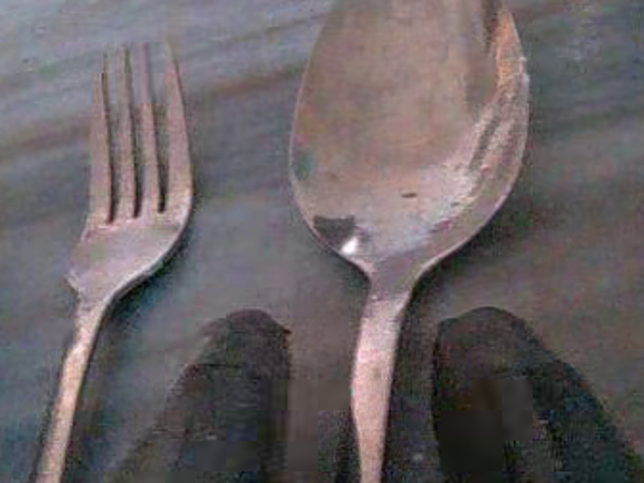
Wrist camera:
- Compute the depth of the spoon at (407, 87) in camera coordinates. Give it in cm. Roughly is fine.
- 14 centimeters.
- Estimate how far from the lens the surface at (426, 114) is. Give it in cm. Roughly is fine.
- 13 centimeters.
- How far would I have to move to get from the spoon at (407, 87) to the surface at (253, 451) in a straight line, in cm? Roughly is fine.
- 8 centimeters.
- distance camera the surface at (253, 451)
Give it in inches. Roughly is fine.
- 3 inches.
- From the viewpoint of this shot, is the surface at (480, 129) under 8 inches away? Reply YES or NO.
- YES.
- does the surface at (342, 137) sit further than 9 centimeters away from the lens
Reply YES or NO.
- YES.
